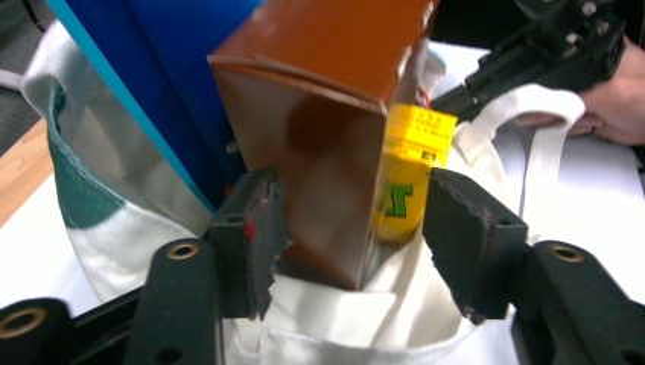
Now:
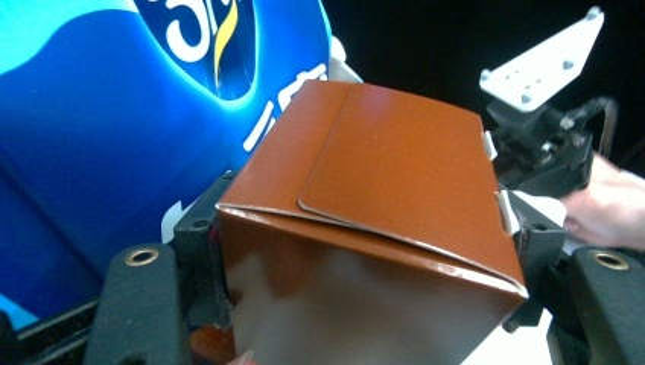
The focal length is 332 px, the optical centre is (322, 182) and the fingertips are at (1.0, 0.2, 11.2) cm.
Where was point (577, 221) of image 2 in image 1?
[598, 116]
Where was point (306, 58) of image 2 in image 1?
out of view
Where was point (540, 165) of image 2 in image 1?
[563, 57]
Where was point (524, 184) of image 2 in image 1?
[542, 78]
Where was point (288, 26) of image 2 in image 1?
out of view
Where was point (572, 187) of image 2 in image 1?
[595, 80]
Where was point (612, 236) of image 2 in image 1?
[634, 131]
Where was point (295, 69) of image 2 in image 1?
out of view
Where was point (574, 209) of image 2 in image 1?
[594, 103]
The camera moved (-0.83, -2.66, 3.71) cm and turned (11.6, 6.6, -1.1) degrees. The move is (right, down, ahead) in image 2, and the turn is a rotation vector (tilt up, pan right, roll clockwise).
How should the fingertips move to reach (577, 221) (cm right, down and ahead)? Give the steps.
Same point in image 1: (598, 116)
Lens distortion: small
With the camera's turn undone = (598, 116) rotated by (-11.6, -6.6, 1.1) degrees = (535, 191)
Disparity in x = 535 − 577 = -42 px
Pixels from centre = 535 − 322 = 213 px
Depth = (focal length × move right − pixels from centre × move ahead) ÷ disparity = (332 × (-0.83) − 213 × 3.71) ÷ (-42) = (-275.56 − 790.23) ÷ (-42) = -1065.79 ÷ (-42) = 25.4 cm
Right of the camera ≈ 19.7 cm
Down from the camera ≈ 3.0 cm
From the fingertips = (right, down, depth) − fingertips = (19.7, 3.0, 25.4) − (1.0, 0.2, 11.2) = (18.7, 2.8, 14.2) cm
Would closing now pinch that exact spot? no
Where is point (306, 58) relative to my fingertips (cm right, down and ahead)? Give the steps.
Same point in image 1: out of view, so can't triangulate
Depth ≈ 15.2 cm
Right of the camera = (x − centre x) × depth ÷ focal length = (306 − 322) × 15.2 ÷ 332 = -0.7 cm
Down from the camera = (y − centre y) × depth ÷ focal length = (58 − 182) × 15.2 ÷ 332 = -5.7 cm
From the fingertips = (right, down, depth) − fingertips = (-0.7, -5.7, 15.2) − (1.0, 0.2, 11.2) = (-1.7, -5.9, 4.0) cm
Would closing now pinch that exact spot? no
